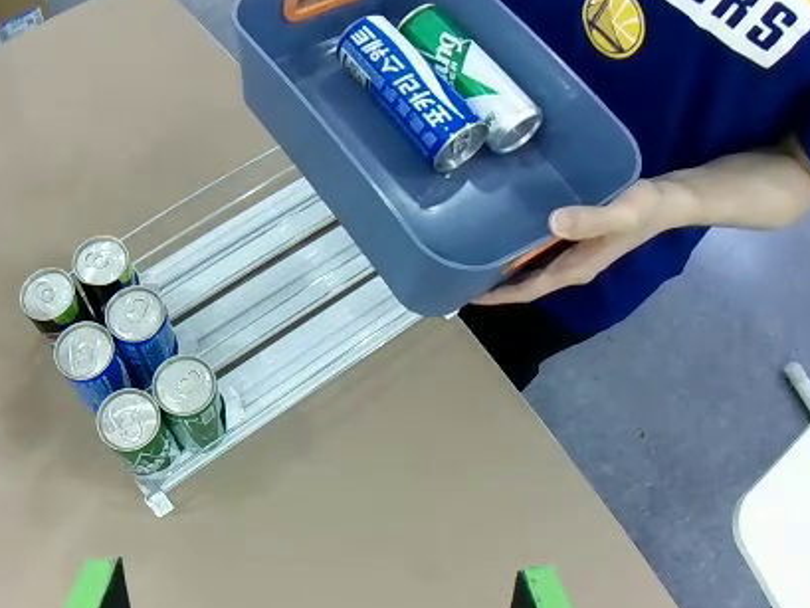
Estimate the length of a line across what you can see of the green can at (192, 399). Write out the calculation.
Real size ≈ 4.6 cm
Edges: (165, 414), (216, 388)
Size in pixels = √((216 - 165)² + (414 - 388)²) = 57 px
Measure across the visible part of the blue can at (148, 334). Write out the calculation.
Real size ≈ 5.0 cm
Edges: (115, 346), (171, 326)
Size in pixels = √((171 - 115)² + (346 - 326)²) = 59 px
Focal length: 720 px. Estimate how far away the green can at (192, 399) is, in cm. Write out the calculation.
Depth = focal length × real size / size in pixels = 720 × 4.6 / 57 = 58.1 cm
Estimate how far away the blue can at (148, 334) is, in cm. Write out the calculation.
Depth = focal length × real size / size in pixels = 720 × 5.0 / 59 = 61.0 cm
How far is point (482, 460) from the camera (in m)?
0.70
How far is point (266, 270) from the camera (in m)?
0.76
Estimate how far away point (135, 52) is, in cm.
86.5
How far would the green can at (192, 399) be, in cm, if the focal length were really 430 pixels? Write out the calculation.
Depth = focal length × real size / size in pixels = 430 × 4.6 / 57 = 34.7 cm
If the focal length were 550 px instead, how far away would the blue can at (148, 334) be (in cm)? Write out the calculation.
Depth = focal length × real size / size in pixels = 550 × 5.0 / 59 = 46.6 cm
